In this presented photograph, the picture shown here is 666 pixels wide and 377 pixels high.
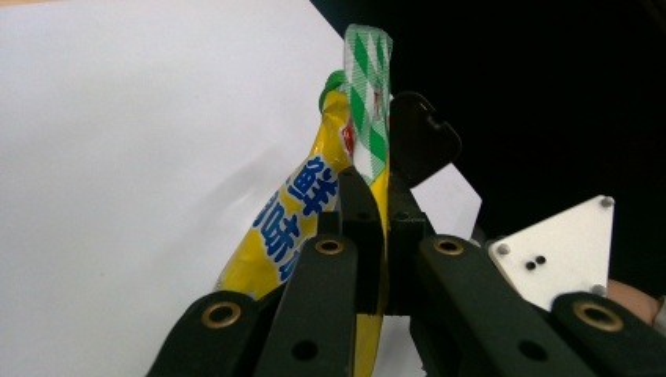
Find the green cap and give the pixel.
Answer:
[330,87]

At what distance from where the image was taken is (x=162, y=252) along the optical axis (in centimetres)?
25.8

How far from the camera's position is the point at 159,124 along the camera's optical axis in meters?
0.302

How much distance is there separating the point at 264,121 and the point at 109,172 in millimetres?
165

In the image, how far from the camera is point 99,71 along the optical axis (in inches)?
11.48

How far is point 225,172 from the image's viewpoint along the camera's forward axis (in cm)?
32.2

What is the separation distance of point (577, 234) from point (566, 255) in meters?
0.015

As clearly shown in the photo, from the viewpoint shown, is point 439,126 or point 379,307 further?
point 439,126

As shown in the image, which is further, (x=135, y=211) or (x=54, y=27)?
(x=54, y=27)

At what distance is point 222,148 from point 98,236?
132 millimetres

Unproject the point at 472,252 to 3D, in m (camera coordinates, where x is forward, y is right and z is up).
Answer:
(0.071, 0.029, -0.013)

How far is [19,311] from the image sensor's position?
0.198 metres

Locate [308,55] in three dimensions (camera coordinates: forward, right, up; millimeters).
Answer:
(484, -35, 189)

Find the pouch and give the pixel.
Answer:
[319, 206]

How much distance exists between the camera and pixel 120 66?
1.000ft

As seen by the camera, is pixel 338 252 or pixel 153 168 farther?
pixel 153 168

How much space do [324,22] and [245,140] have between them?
30.3 cm

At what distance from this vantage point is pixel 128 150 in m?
0.276

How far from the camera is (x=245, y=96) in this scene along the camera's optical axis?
379mm
